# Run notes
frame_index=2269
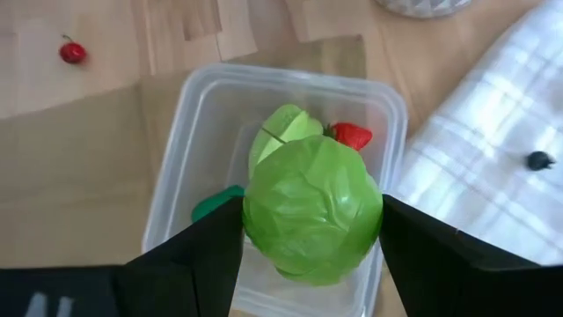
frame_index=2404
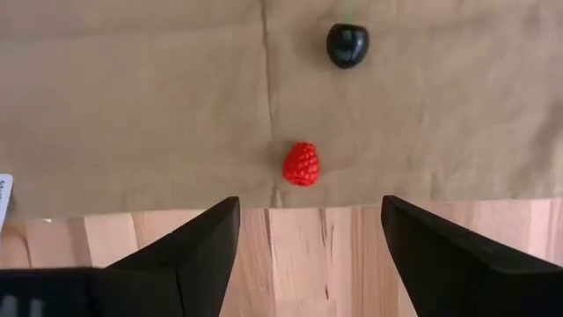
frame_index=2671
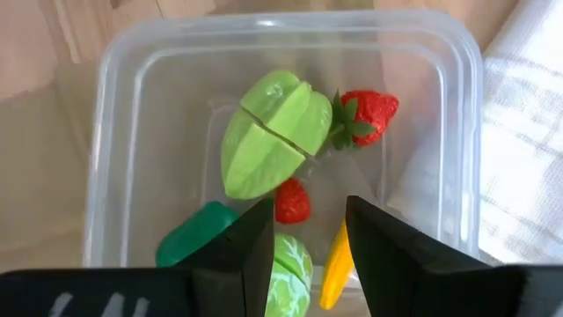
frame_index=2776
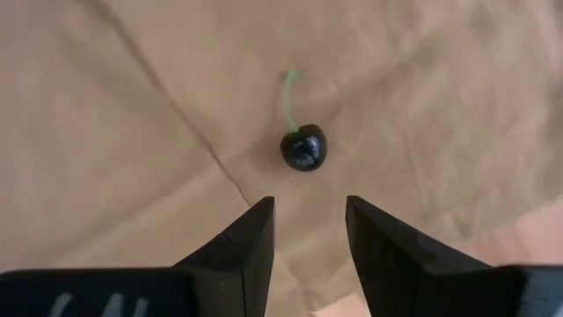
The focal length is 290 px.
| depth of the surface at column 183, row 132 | 17.0 cm |
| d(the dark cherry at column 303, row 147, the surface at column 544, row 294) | 12.0 cm |
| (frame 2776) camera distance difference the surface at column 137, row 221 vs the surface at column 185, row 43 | 2.6 cm |
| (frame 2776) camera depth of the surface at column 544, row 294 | 3.6 cm |
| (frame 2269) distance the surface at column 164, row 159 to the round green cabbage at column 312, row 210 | 16.8 cm |
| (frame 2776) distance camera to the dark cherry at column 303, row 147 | 15.1 cm |
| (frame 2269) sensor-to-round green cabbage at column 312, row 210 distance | 8.5 cm |
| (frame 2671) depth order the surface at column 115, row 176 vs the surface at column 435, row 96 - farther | the surface at column 435, row 96 |
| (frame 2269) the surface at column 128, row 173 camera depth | 29.6 cm |
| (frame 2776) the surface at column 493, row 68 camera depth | 15.5 cm |
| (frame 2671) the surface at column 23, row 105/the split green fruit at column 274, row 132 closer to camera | the split green fruit at column 274, row 132 |
